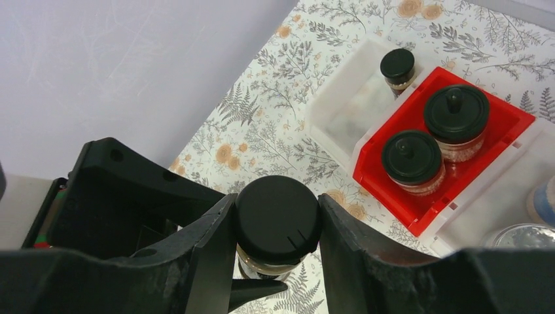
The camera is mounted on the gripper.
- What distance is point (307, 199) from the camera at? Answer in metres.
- 0.130 metres
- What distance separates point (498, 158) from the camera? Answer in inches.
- 11.7 inches
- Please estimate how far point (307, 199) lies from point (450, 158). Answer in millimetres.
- 294 millimetres
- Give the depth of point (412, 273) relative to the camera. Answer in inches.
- 1.7 inches
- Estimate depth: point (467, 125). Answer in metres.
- 0.292 metres
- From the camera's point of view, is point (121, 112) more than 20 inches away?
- Yep
